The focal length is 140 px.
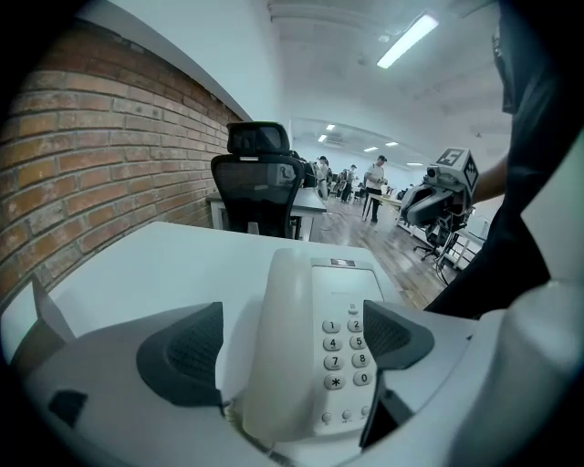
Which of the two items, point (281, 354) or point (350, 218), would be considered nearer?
point (281, 354)

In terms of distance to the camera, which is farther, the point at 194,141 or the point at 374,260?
the point at 194,141

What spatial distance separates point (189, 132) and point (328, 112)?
2776 mm

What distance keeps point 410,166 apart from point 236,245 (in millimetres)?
6282

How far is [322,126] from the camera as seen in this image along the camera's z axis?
12.151 feet

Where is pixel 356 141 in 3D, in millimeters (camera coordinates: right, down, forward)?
(2220, -3357, 4262)

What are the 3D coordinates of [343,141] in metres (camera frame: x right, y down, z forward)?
(1.759, -3.367, 4.365)

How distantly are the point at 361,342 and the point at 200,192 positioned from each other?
1.01 metres

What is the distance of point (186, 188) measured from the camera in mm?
637

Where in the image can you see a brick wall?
[92,183]

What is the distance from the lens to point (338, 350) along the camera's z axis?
115 millimetres

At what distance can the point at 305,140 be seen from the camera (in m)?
4.55

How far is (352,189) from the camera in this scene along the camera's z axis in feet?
15.92

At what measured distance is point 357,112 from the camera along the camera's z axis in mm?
2145

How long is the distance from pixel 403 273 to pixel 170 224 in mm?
2354

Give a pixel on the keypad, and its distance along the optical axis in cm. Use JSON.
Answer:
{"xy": [347, 351], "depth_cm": 11.4}

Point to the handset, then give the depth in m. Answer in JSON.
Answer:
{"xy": [284, 338], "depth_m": 0.098}

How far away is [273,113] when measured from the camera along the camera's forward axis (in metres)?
1.72

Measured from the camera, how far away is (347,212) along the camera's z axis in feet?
13.13

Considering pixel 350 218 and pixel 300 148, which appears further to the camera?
pixel 300 148
